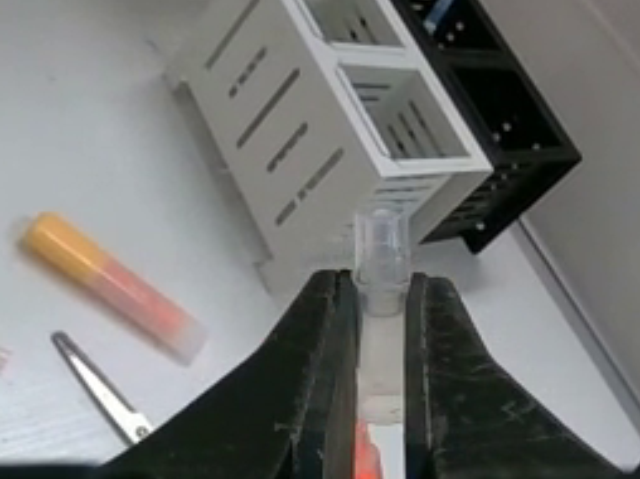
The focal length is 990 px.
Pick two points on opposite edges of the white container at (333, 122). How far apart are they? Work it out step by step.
Physical size ≈ 15.0 cm
Opposite edges: (220, 150), (417, 50)
Size in the image = √((417 − 220)² + (150 − 50)²) = 221 px
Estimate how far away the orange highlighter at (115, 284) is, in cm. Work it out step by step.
Physical size ≈ 11.6 cm
Opposite edges: (33, 225), (201, 346)
Size in the image = √((201 − 33)² + (346 − 225)²) = 207 px
Depth = focal length × physical size / size in the image = 990 × 11.6 / 207 = 55.5 cm
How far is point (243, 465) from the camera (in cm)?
7.7
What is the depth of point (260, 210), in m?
0.648
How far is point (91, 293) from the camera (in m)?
0.556
